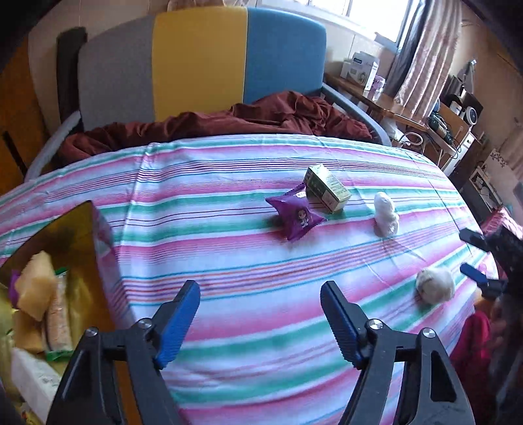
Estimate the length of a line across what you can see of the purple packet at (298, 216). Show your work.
Actual span ~ 5.4 cm
Opposite edges: (286, 193), (307, 231)
Span in the image = sqrt((307 - 286)**2 + (231 - 193)**2) = 43 px
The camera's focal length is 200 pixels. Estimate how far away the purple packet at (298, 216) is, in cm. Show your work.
Depth = focal length * actual span / span in the image = 200 * 5.4 / 43 = 25.1 cm
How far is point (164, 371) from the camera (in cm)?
13.7
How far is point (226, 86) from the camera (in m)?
0.663
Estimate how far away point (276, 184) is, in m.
0.291
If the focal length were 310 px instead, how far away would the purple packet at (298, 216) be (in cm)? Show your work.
Depth = focal length * actual span / span in the image = 310 * 5.4 / 43 = 38.9 cm
